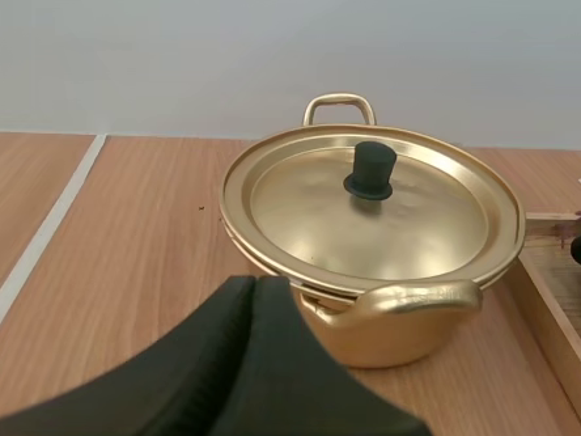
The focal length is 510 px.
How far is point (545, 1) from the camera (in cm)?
43.6
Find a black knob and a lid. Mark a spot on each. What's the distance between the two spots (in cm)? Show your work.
Black knob: at (374, 159), depth ≈ 27.0 cm
Lid: at (351, 208), depth ≈ 26.7 cm
Gap in the image plane ≈ 2.9 cm
Depth gap = 27.0 − 26.7 = 0.3 cm
Total distance = √(gap in the image plane² + depth gap²) = √(2.9² + 0.3²) = 2.9 cm
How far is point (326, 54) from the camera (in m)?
0.45
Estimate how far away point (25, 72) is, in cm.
44.2
